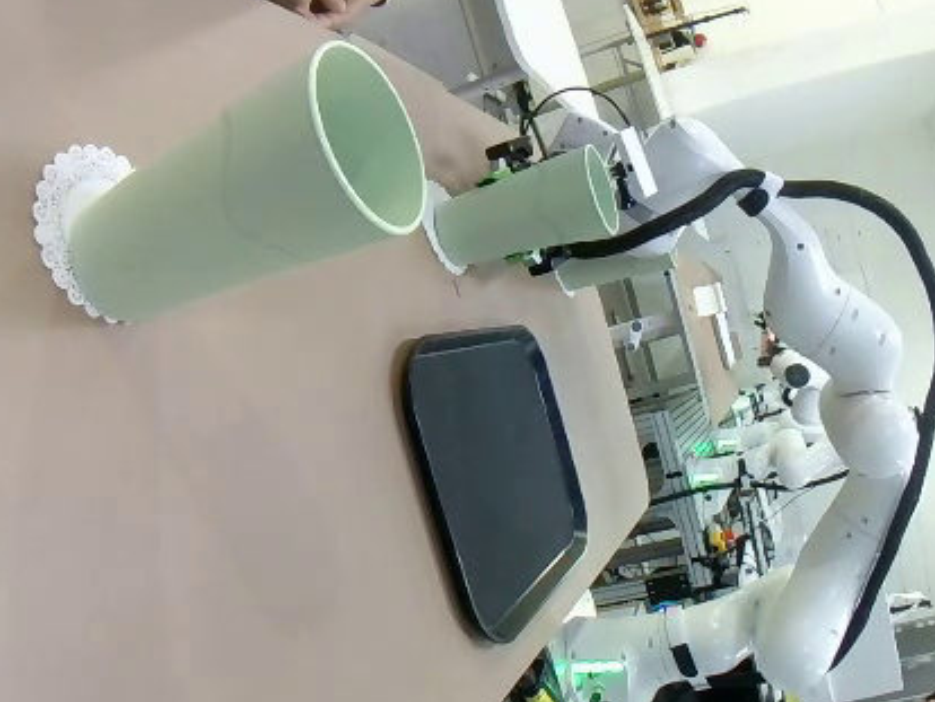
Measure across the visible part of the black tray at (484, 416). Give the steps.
Physical span: about 26.1 cm
Edge pixels: (460, 335), (536, 609)
Span in pixels = sqrt((536 - 460)^2 + (609 - 335)^2) = 284 px
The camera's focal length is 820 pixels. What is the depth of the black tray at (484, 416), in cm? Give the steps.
Distance = focal length * physical span / span in pixels = 820 * 26.1 / 284 = 75.4 cm
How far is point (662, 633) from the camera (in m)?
1.18
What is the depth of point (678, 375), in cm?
295.2
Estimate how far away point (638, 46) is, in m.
3.66
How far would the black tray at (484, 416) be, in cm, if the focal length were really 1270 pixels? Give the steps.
Distance = focal length * physical span / span in pixels = 1270 * 26.1 / 284 = 116.7 cm
